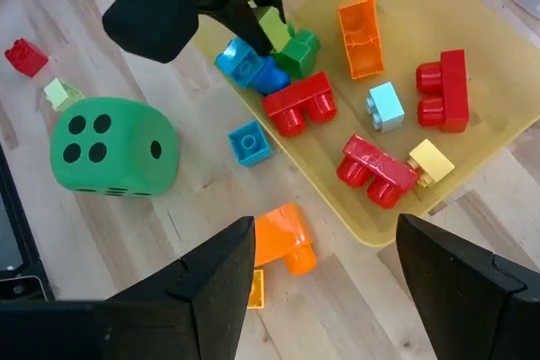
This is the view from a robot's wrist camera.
Turn the image upside down: which of the orange block located at (358, 18) or the light blue block located at (382, 101) would now appear higher? Answer in JSON. Answer: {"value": "the light blue block"}
From the camera's point of view, which way should the gripper move to reach the light blue block located at (382, 101), right or left? Answer in JSON. Answer: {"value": "right"}
When handing tools across in bottom-to-top image order, which of the red block located at (305, 98) or the orange block located at (358, 18) passes over last? Answer in JSON. Answer: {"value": "the orange block"}
